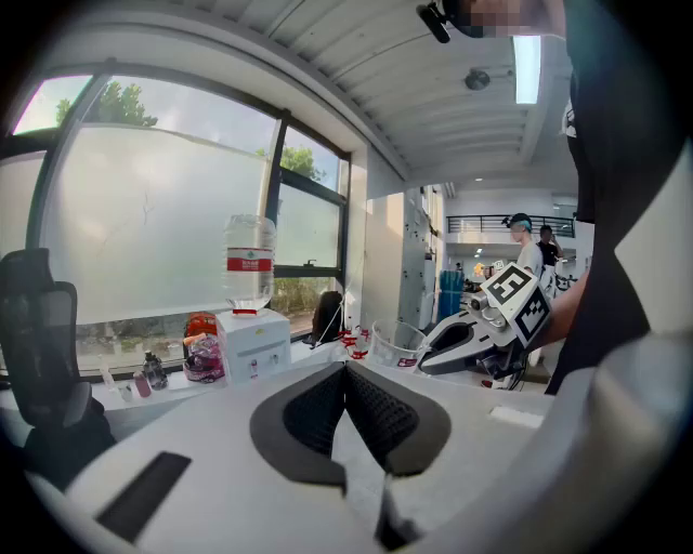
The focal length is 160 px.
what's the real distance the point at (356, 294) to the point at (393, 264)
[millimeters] 549 millimeters
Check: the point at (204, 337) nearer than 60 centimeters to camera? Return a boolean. false
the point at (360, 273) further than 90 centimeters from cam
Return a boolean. true
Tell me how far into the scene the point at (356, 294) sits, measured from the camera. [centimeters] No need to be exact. 183 centimeters
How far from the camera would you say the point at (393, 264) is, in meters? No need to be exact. 1.54 meters
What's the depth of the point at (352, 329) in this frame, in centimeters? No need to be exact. 172 centimeters
